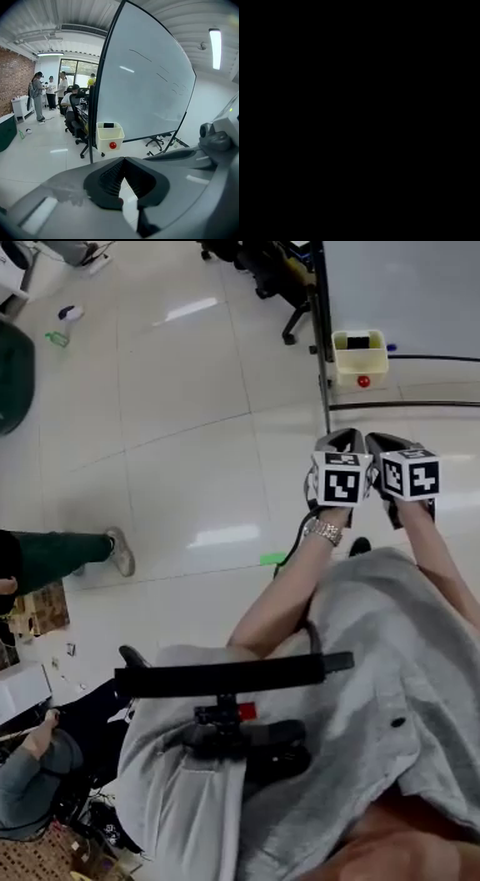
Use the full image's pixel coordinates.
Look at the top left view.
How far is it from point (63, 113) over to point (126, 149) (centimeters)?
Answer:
Approximately 260.1 cm
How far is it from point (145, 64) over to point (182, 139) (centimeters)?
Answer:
Approximately 261.5 cm
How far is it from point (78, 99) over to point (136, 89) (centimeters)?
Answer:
Approximately 107.3 cm
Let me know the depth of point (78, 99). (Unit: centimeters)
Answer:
Approximately 107.2 cm
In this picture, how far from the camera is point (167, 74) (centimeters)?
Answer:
Approximately 37.7 cm
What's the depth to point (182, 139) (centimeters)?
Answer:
Approximately 180.2 cm
